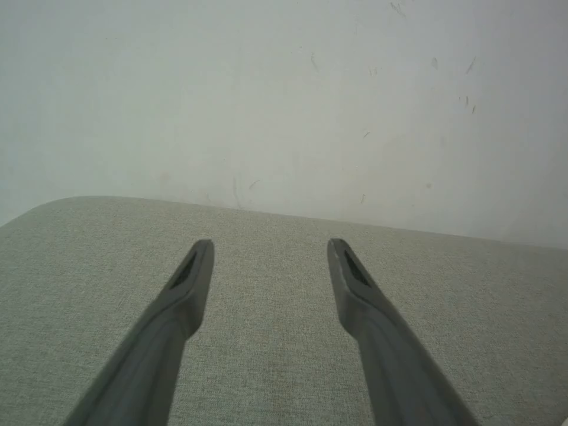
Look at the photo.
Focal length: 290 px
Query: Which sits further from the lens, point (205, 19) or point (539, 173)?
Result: point (539, 173)
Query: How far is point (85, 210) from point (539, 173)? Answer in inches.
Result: 32.9
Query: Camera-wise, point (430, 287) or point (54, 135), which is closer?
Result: point (430, 287)
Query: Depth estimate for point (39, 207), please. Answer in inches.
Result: 17.6
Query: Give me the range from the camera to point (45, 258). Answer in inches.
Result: 12.1
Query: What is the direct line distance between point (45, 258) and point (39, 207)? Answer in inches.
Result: 7.7
